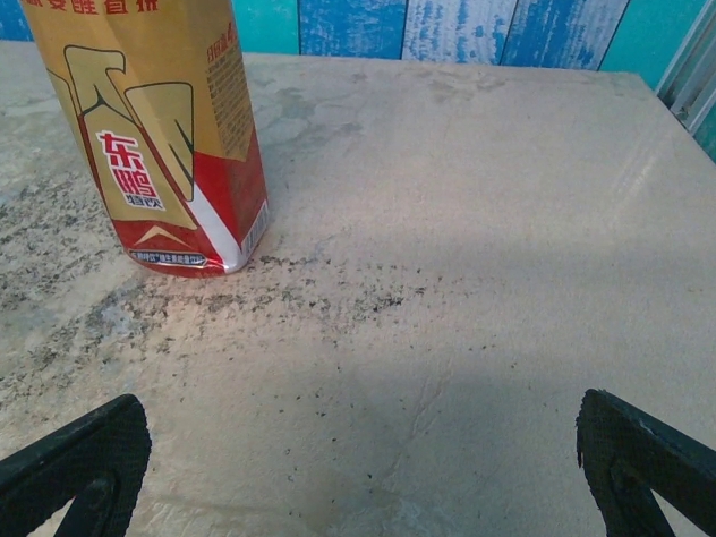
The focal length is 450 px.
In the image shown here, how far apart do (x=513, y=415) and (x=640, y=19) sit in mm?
392

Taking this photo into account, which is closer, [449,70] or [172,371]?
[172,371]

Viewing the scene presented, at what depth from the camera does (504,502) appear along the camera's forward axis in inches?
6.46

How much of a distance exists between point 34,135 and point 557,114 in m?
0.387

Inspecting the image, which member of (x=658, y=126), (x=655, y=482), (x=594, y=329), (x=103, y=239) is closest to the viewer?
(x=655, y=482)

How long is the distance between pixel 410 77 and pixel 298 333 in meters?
0.272

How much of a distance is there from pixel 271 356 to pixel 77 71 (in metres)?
0.130

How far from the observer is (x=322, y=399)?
0.615ft

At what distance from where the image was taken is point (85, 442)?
75mm

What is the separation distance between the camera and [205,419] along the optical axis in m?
0.179

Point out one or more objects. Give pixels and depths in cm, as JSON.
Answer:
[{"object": "amber bottle", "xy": [163, 133], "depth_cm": 15.8}]

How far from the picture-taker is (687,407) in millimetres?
193

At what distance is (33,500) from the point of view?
0.210 feet

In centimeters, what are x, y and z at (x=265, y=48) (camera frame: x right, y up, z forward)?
(-8.7, 20.7, 41.3)

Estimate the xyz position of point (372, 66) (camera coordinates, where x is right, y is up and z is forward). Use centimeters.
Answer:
(1.3, 18.0, 39.3)

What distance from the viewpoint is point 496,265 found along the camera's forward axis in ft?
0.796

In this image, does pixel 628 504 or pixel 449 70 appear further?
pixel 449 70

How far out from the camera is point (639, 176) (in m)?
0.305
